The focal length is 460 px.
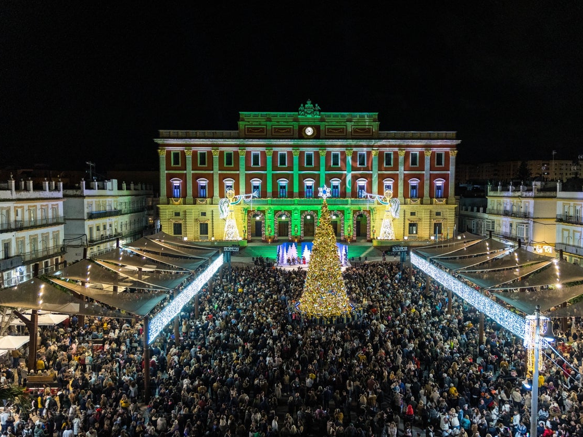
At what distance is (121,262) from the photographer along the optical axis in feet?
68.4

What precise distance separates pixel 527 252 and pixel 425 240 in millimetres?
19764

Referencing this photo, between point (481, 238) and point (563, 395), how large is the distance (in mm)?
15401

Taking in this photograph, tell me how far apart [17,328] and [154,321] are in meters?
10.1

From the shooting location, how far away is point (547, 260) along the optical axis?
64.2 feet

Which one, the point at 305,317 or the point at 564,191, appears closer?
the point at 305,317

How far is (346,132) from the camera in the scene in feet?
157

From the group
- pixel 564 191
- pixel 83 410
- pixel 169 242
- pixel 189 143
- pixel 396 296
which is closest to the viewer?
pixel 83 410

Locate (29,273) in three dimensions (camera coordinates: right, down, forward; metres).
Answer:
(-17.32, 3.66, 30.13)

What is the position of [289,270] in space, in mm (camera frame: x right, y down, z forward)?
(-163, 3619, 31953)

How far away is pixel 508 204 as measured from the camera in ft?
140

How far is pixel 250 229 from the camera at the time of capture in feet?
153

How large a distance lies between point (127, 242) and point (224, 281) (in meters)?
22.6

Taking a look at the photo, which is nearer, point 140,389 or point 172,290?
point 140,389

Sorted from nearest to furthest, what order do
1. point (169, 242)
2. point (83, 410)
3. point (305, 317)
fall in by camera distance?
point (83, 410)
point (305, 317)
point (169, 242)

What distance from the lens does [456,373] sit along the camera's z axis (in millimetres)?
13867

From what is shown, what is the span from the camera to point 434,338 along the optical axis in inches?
670

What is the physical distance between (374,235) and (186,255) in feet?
85.4

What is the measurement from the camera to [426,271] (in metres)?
24.5

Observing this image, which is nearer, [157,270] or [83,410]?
[83,410]

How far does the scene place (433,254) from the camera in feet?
82.7

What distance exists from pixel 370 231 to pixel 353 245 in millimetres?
4884

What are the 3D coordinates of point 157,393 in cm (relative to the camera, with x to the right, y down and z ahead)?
(-399, 523, 1363)
